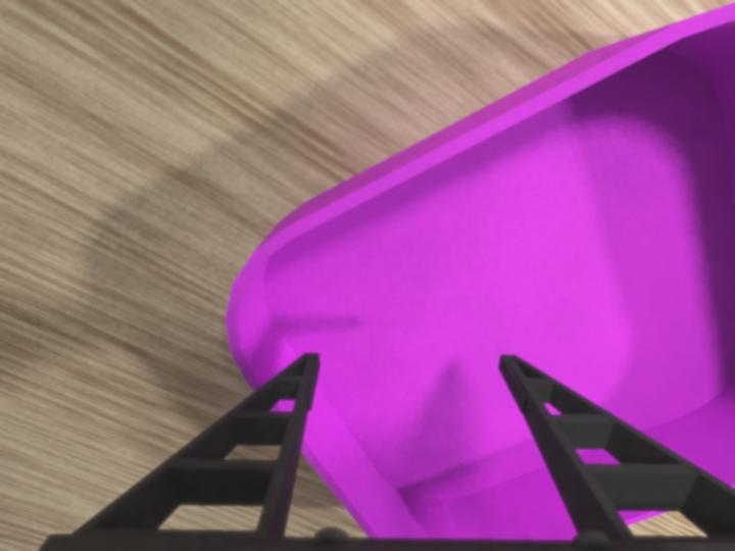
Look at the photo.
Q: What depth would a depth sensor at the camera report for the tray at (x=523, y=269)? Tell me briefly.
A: Estimated at 12.9cm.
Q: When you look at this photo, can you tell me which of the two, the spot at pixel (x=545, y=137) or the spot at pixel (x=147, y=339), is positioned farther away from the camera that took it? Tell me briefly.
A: The spot at pixel (x=147, y=339), by depth.
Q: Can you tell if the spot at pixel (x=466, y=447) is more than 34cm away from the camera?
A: Nope.
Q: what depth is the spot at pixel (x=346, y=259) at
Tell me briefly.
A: Looks like 12.5cm.
